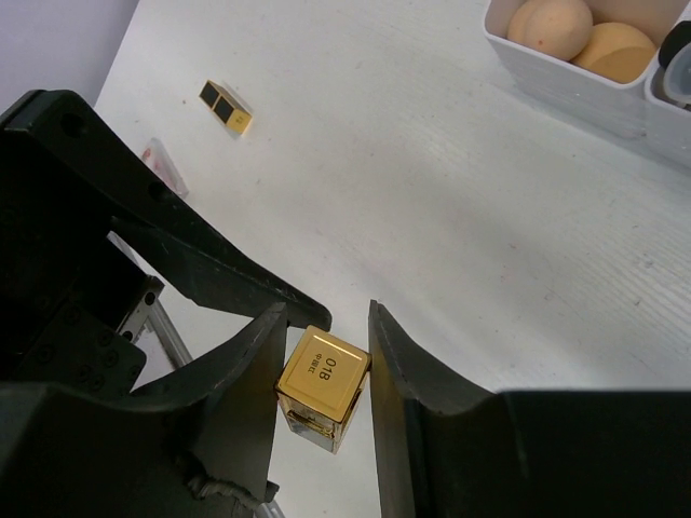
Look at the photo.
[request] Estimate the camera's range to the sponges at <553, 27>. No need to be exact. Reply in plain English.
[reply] The sponges at <553, 27> lies at roughly 0.21 m from the camera.
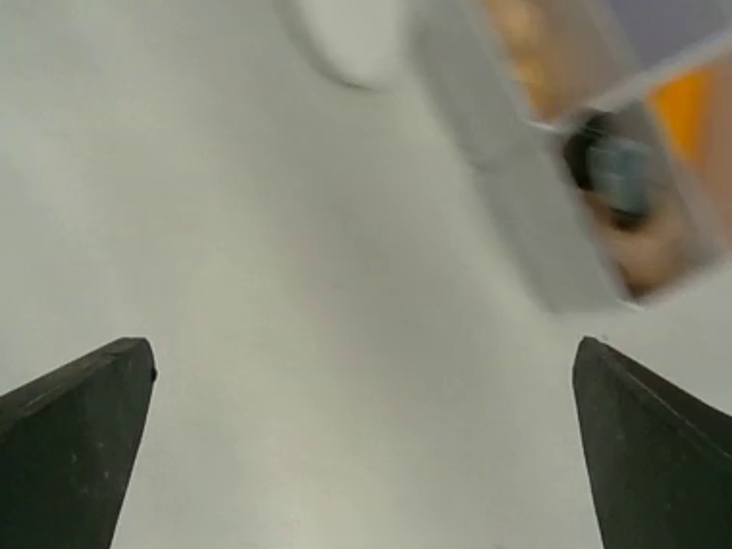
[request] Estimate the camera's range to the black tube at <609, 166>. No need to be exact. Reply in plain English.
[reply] The black tube at <609, 166> lies at roughly 0.31 m from the camera.
